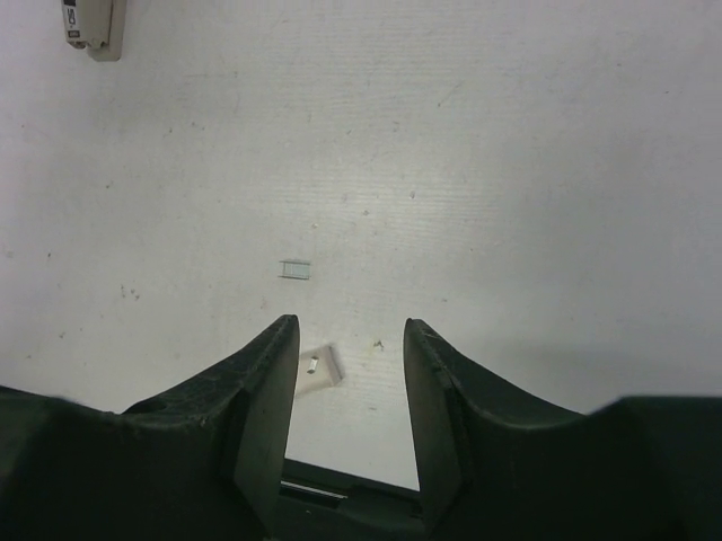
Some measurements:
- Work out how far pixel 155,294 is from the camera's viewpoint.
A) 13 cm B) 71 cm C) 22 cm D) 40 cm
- D)
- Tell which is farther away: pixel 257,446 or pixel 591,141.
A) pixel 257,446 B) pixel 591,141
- B)
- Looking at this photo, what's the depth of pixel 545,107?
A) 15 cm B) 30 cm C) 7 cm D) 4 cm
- B)
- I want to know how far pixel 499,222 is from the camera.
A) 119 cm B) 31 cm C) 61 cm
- B)
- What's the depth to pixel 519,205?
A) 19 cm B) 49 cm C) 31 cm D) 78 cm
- C)
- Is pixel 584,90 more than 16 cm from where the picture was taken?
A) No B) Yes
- B)
